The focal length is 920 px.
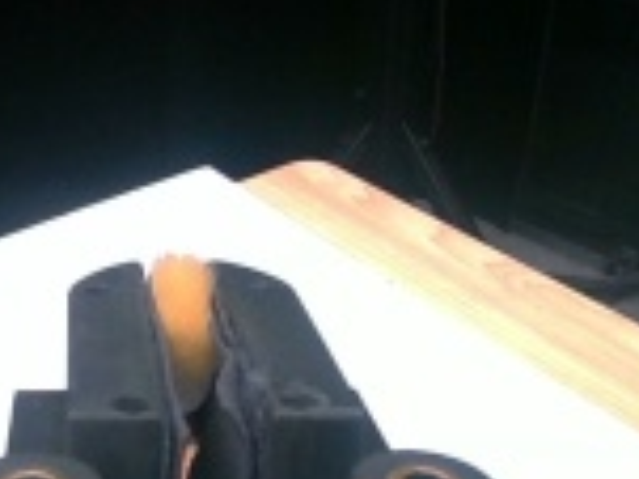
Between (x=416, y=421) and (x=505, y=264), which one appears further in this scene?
(x=505, y=264)

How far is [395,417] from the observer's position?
47.7 cm

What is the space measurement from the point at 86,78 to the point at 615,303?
990 millimetres

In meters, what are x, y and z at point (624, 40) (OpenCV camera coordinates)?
(0.459, -0.309, 1.607)

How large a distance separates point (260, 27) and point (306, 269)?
38.69 inches

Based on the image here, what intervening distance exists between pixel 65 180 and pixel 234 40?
0.354 m

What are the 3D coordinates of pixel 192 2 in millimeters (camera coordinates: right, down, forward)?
(-193, -358, 1400)

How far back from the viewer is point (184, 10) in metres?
1.392

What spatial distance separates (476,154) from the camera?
173.5 centimetres

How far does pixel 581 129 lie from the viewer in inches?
67.01

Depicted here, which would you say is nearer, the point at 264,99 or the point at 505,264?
the point at 505,264

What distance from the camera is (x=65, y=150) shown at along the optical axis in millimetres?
1333

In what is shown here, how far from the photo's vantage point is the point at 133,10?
4.362 ft

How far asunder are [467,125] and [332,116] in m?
0.231

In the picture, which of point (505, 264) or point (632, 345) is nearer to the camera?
point (632, 345)

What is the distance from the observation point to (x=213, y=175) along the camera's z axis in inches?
27.53

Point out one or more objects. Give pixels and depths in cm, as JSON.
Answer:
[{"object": "brush", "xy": [175, 303], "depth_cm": 10.0}]

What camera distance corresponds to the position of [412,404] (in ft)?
1.596
